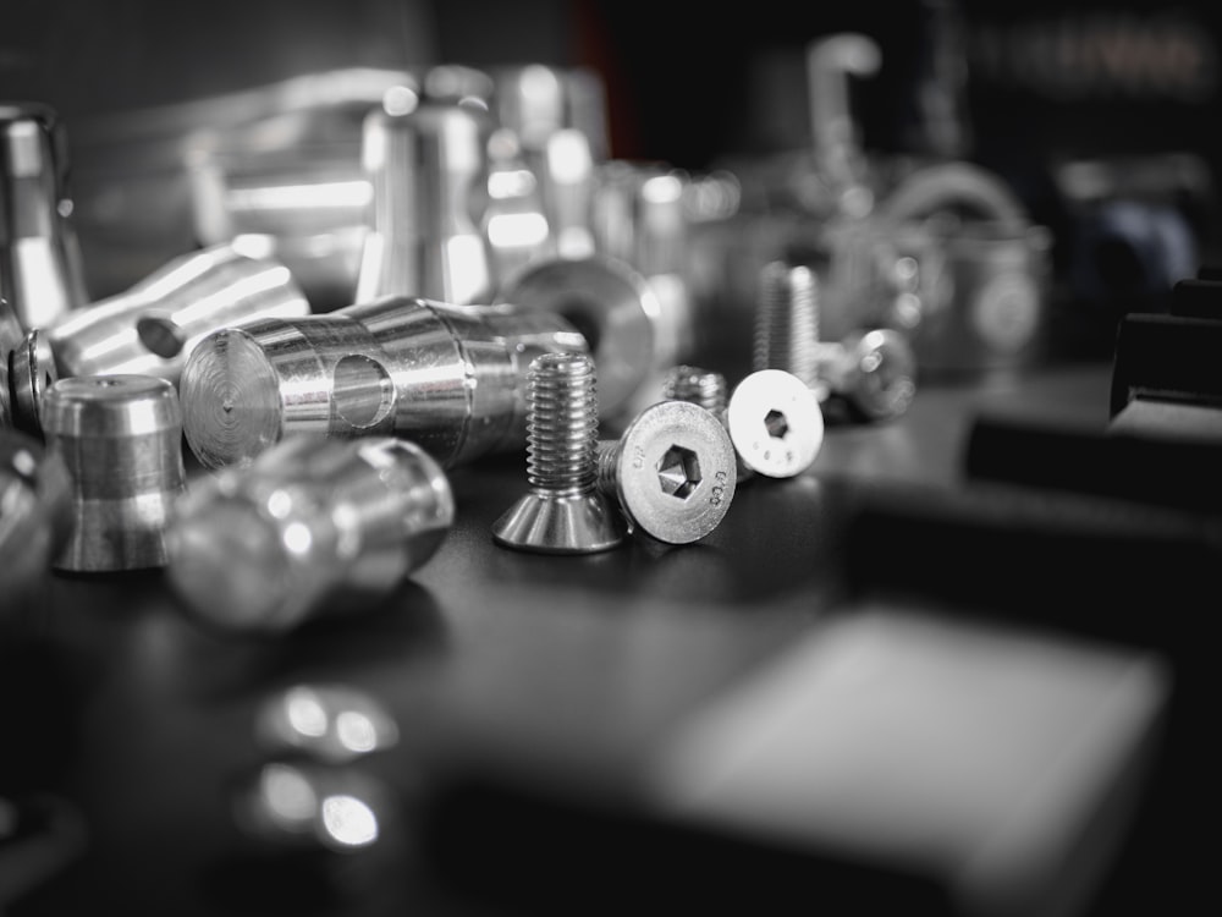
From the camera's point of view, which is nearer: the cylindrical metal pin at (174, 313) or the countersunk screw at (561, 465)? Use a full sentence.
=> Of the two, the cylindrical metal pin at (174, 313) and the countersunk screw at (561, 465), the one nearest the camera is the countersunk screw.
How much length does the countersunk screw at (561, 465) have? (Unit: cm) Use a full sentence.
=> The longest side of the countersunk screw at (561, 465) is approximately 3.1 centimetres.
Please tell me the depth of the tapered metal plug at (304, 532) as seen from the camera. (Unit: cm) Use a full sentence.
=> Seen from the camera, the tapered metal plug at (304, 532) lies at a depth of 25.8 centimetres.
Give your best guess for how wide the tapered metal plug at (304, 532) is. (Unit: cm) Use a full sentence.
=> Width-wise, the tapered metal plug at (304, 532) comes in at 2.2 centimetres.
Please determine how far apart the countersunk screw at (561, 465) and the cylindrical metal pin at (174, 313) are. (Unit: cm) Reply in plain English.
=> Straight-line distance, the countersunk screw at (561, 465) to the cylindrical metal pin at (174, 313): 9.2 centimetres.
